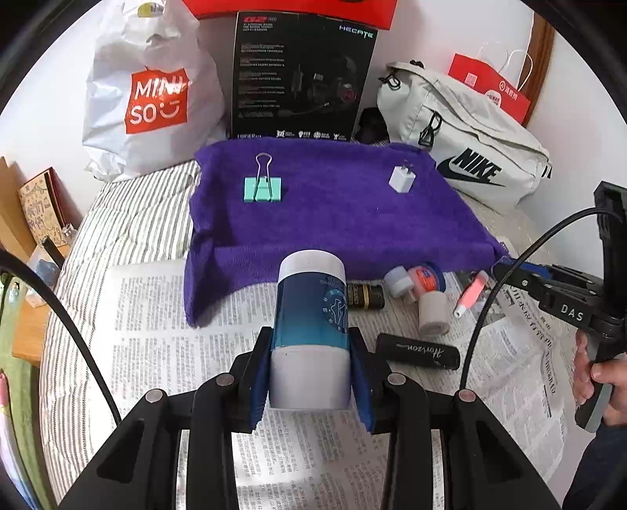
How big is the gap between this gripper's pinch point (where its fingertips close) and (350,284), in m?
0.088

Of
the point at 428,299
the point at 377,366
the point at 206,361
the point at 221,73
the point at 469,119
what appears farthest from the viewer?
the point at 469,119

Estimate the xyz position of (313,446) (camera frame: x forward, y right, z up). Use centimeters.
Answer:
(12.9, 0.2, -11.5)

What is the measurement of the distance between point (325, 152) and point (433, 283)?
9.14 inches

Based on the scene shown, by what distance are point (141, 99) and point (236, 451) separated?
0.369 m

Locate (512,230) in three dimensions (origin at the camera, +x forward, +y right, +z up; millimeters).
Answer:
(342, 398, 83)

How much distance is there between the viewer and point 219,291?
181 millimetres

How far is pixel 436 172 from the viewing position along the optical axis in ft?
1.050

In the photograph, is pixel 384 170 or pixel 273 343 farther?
pixel 384 170

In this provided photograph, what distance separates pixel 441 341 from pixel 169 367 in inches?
9.01

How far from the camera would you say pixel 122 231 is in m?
0.218

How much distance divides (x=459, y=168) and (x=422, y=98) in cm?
13.6

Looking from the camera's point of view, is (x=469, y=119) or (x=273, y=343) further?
(x=469, y=119)

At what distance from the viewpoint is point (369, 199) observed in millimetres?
291

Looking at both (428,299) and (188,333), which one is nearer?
(188,333)

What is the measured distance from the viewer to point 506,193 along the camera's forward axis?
324 mm

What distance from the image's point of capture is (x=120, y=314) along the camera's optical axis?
159 mm

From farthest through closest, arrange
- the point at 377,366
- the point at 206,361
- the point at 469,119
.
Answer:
1. the point at 469,119
2. the point at 206,361
3. the point at 377,366

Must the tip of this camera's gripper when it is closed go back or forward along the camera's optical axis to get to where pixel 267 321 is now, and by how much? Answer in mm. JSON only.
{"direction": "forward", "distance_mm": 53}

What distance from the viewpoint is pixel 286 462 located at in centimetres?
12.0

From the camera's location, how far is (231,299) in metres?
0.190

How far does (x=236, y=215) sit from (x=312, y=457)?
0.229m

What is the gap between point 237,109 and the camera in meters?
0.297

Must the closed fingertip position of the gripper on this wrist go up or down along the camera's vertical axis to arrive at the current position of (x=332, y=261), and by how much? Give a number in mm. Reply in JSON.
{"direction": "up", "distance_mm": 40}

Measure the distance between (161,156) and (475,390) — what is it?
18.16 inches

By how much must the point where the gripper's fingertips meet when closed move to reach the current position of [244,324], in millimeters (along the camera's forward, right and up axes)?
(49, -51, -5)

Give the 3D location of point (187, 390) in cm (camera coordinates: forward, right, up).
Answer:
(14.0, -8.7, -8.3)
